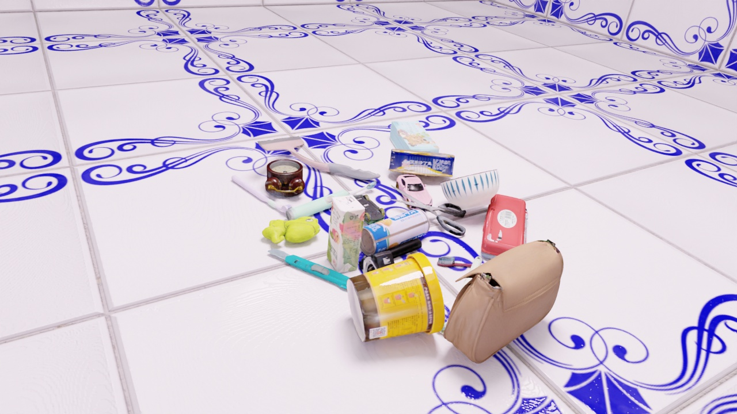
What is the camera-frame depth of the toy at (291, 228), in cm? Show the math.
Edge pixels: (262, 233), (320, 228)
Physical size parallel to the image plane: about 10.7 cm
Size in pixels = sqrt((320 - 262)^2 + (233 - 228)^2) = 58 px
Focal length: about 530 px
Depth = focal length * physical size / size in pixels = 530 * 10.7 / 58 = 97.8 cm
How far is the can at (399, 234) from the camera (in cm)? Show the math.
Edge pixels: (360, 243), (428, 218)
Physical size parallel to the image plane: about 13.2 cm
Size in pixels = sqrt((428 - 360)^2 + (243 - 218)^2) = 72 px
Depth = focal length * physical size / size in pixels = 530 * 13.2 / 72 = 97.2 cm
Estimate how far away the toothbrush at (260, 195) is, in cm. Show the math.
Edge pixels: (231, 179), (287, 210)
Physical size parallel to the image plane: about 13.0 cm
Size in pixels = sqrt((287 - 231)^2 + (210 - 179)^2) = 64 px
Depth = focal length * physical size / size in pixels = 530 * 13.0 / 64 = 107.7 cm
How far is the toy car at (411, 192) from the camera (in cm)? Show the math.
Edge pixels: (401, 174), (424, 205)
Physical size parallel to the image plane: about 8.2 cm
Size in pixels = sqrt((424 - 401)^2 + (205 - 174)^2) = 39 px
Depth = focal length * physical size / size in pixels = 530 * 8.2 / 39 = 111.4 cm
